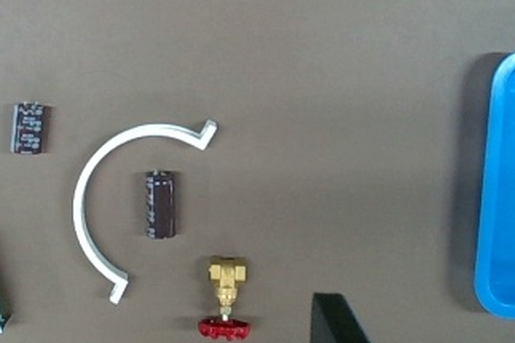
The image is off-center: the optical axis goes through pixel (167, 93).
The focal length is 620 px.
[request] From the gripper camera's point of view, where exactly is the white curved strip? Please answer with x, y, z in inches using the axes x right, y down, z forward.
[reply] (1.2, 1.8, 23.2)
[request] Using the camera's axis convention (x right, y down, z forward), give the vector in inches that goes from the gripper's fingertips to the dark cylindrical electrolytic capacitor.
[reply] (0.1, 0.9, 16.8)
